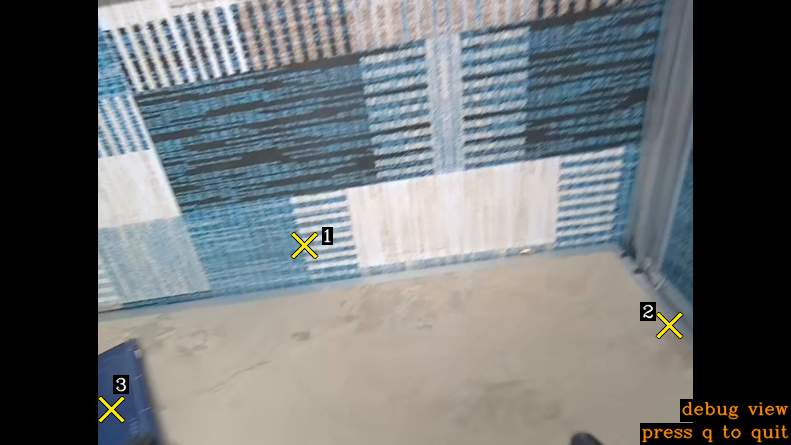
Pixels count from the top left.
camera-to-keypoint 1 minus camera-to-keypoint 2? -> 11.2 centimeters
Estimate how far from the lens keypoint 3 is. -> 38.4 centimeters
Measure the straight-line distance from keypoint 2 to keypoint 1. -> 38.7 centimeters
